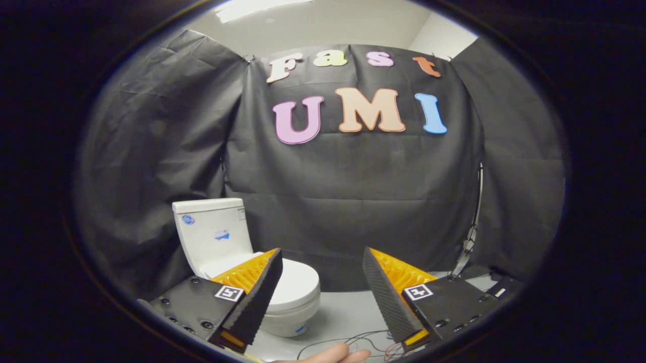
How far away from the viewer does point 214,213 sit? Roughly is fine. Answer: 23 in.
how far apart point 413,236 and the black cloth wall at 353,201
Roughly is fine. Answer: 16 in.
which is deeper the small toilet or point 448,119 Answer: Point 448,119.
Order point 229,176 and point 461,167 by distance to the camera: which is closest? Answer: Point 461,167.
